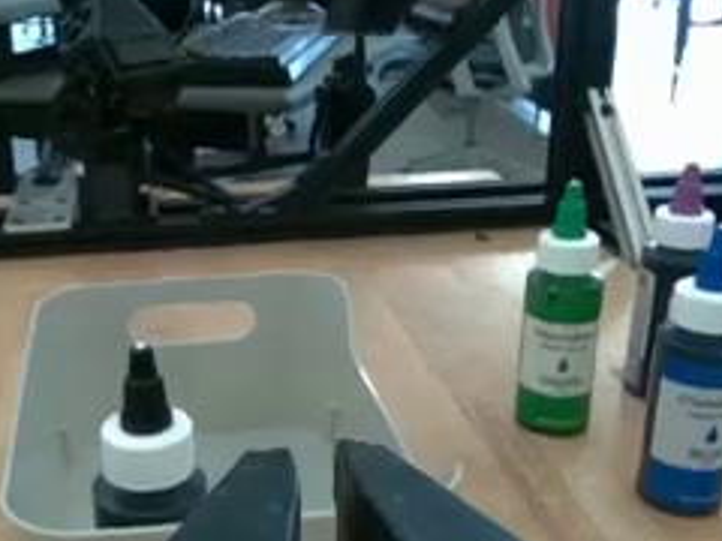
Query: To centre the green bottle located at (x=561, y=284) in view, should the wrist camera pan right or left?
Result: right
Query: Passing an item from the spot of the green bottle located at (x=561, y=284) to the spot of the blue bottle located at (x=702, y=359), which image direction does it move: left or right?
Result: right
